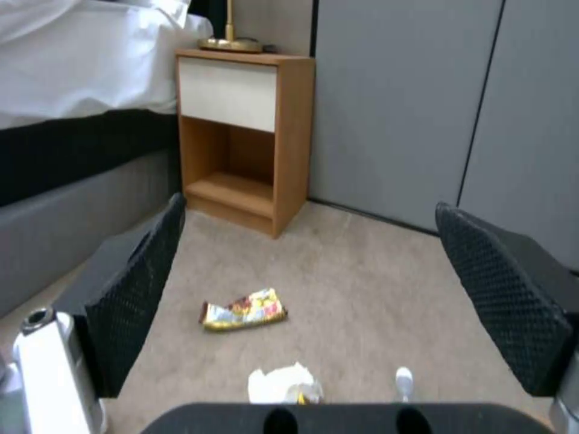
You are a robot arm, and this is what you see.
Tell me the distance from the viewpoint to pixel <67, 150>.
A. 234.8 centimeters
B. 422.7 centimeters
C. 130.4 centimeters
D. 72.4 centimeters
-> D
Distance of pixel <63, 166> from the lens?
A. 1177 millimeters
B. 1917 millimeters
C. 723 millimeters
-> C
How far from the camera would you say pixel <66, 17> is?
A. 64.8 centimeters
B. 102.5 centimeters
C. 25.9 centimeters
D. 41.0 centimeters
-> A
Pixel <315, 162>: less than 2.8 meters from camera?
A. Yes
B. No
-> A
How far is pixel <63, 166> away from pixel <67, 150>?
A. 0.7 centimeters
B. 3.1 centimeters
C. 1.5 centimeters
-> B
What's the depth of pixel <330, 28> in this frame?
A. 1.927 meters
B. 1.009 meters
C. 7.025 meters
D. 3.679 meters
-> B
